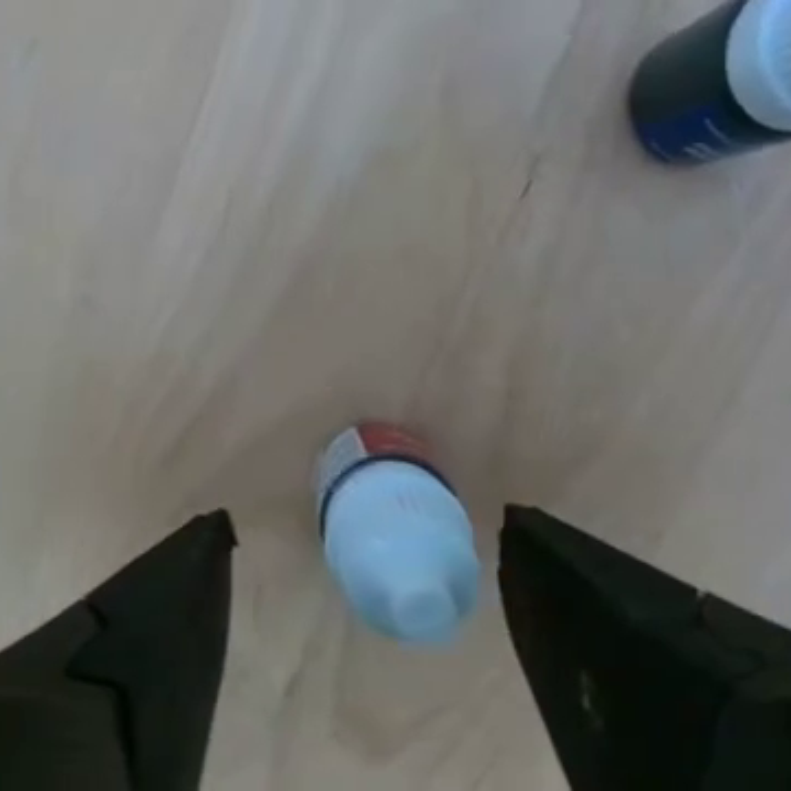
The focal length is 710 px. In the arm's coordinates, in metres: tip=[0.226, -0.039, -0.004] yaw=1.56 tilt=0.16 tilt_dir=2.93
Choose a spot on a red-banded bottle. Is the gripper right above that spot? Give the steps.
Red-banded bottle: at (396, 530)
Going straight down, the gripper lands at: (359, 527)
Gap right in the picture ≈ 0.002 m
Gap up in the picture ≈ 0.009 m
Picture right, in the arm's axes = (cos(yaw), sin(yaw)) = (cos(1.56), sin(1.56)) = (0.011, 1.000)
Picture up, in the arm's axes = (-sin(yaw), cos(yaw)) = (-1.000, 0.011)
Move = gap right · picture right + gap up · picture up = 0.002 · (0.011, 1.000) + 0.009 · (-1.000, 0.011) = (-0.009, 0.002) m
New position = tip + move = (0.226, -0.039) + (-0.009, 0.002) = (0.217, -0.037) m
Distance to move = √((-0.009)² + 0.002²) = 0.009 m
Lined up (within 0.02 m)? 0.009 < 0.02, so yes
